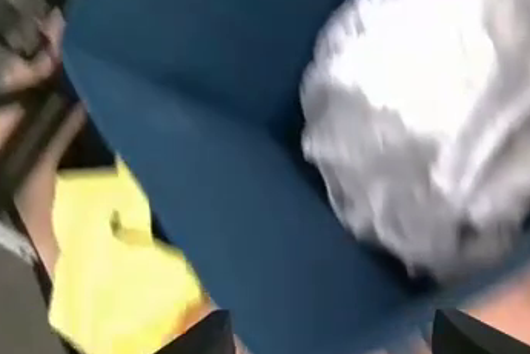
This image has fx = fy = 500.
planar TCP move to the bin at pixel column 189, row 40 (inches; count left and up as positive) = [+3.3, +2.6]
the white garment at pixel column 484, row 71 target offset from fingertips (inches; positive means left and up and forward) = [-4.4, +1.8, +9.5]
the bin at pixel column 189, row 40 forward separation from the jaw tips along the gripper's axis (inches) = 10.9
